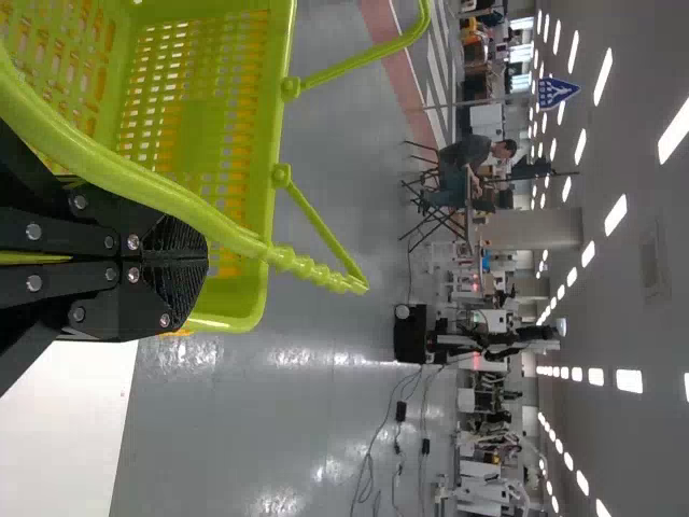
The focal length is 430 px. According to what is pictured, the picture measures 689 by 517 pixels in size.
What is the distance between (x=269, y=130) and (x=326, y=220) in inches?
95.69

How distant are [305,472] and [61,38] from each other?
2.498m

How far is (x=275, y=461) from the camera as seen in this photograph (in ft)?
6.935

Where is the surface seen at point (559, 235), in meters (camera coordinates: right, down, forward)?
(4.103, -0.405, 8.255)

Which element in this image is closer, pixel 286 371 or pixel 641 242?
pixel 286 371

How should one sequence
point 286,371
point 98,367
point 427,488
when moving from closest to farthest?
1. point 98,367
2. point 286,371
3. point 427,488

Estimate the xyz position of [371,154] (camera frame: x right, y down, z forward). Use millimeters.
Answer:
(201, -900, 3762)

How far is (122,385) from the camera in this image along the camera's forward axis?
1.524 feet

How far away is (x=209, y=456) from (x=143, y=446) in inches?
14.23

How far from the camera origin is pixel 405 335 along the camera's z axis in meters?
4.235

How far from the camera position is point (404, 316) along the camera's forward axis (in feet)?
14.035

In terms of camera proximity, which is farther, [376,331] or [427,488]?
[427,488]

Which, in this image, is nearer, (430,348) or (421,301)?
(430,348)

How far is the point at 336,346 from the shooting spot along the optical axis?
2.875 m

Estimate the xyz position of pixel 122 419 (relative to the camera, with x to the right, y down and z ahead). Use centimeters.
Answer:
(-25.0, 18.0, 46.3)

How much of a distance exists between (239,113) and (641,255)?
5802mm

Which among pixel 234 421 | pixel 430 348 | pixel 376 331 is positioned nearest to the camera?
pixel 234 421

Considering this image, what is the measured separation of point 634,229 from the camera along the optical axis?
5.200 m

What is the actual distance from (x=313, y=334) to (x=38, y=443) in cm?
219.0

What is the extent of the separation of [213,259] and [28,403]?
0.211 m

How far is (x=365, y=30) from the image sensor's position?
3.736 meters

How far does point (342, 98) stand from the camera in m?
3.111

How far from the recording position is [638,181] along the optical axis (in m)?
5.032
